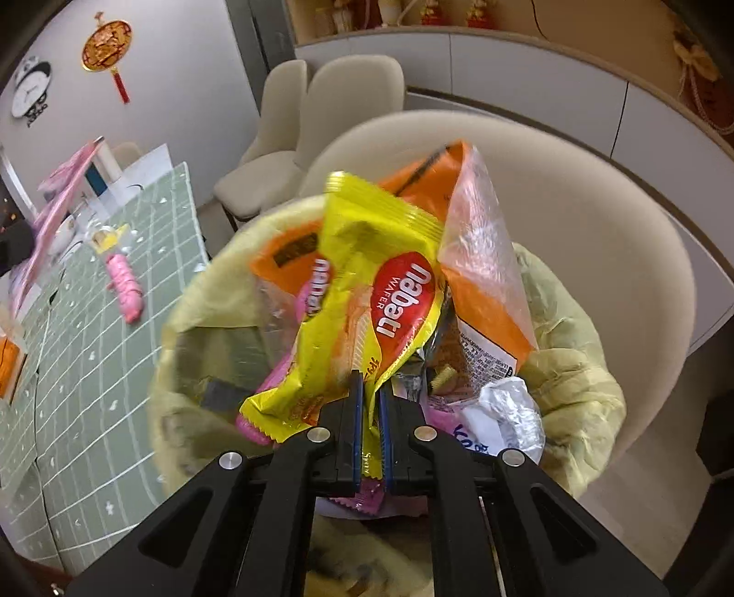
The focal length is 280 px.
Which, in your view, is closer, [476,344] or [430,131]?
[476,344]

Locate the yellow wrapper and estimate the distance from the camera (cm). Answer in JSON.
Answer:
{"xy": [367, 294], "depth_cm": 10.7}

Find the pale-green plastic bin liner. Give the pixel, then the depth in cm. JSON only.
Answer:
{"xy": [574, 381], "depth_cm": 10.4}

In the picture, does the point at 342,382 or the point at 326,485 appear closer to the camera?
the point at 326,485

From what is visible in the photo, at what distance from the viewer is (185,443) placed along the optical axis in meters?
0.088

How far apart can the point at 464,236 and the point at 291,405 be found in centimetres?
9.4

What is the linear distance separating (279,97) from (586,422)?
1367mm

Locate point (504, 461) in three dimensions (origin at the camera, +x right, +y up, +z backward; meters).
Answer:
(0.036, -0.040, -0.061)

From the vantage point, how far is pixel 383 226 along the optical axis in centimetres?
10.2

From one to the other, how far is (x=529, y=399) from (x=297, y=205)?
170 mm

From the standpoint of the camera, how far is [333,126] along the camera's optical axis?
69.6 cm

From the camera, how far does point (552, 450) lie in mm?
90

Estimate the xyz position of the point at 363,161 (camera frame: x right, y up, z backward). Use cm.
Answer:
(-0.3, 10.7, -18.7)

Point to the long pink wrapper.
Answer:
(60, 202)

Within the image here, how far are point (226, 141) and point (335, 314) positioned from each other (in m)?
2.188

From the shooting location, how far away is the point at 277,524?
1.76 inches

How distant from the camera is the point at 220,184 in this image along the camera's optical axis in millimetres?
1135

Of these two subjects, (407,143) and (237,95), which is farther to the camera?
(237,95)

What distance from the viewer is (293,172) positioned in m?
0.880

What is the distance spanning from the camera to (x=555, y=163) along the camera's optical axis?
13.3cm
